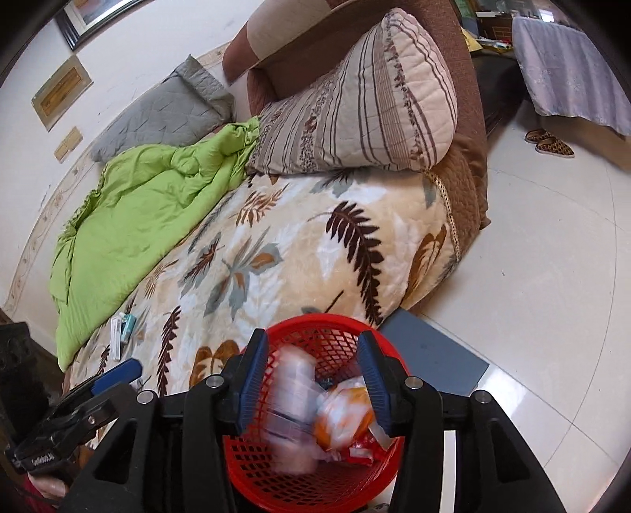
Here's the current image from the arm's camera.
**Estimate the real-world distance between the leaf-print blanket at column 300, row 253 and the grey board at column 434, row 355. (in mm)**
They're about 257 millimetres apart.

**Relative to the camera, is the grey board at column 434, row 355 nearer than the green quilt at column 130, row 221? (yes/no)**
yes

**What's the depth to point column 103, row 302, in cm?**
61.3 centimetres from the camera.

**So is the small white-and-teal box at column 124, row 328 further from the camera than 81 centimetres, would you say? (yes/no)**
no

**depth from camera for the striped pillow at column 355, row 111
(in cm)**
It's about 31.9 centimetres away.

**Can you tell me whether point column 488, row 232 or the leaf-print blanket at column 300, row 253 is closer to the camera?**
The leaf-print blanket at column 300, row 253.

